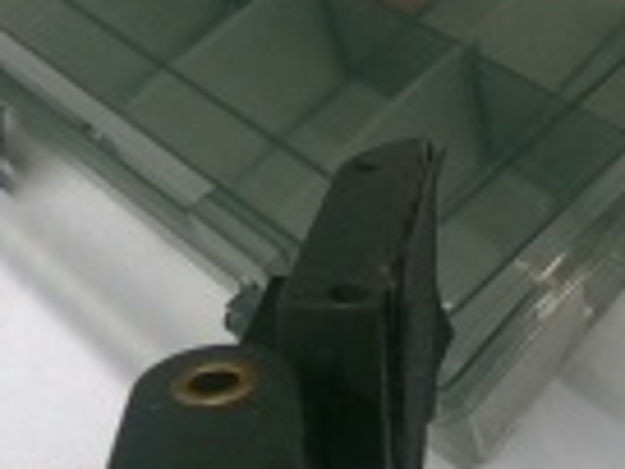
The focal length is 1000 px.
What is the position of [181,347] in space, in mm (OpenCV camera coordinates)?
(-28, 25, 235)

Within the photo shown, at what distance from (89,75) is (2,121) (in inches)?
2.68

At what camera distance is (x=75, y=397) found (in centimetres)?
23.5

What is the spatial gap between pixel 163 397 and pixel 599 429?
144 mm

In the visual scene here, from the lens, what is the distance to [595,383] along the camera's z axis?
20.3 centimetres

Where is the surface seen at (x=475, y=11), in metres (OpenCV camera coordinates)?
(0.045, -0.061, 0.269)

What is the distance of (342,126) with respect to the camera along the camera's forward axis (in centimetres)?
25.6

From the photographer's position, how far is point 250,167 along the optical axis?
0.182m

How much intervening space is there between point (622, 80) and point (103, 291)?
0.132m

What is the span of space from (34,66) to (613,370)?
0.437ft

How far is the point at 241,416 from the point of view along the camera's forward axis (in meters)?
0.071

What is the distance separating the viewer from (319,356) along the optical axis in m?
0.077

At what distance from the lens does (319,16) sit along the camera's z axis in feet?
0.802

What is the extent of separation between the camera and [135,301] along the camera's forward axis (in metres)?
0.246

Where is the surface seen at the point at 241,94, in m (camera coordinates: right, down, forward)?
(-0.015, -0.033, 0.240)

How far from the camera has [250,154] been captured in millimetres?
182

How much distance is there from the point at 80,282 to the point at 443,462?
3.96 inches

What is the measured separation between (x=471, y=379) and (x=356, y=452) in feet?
0.304
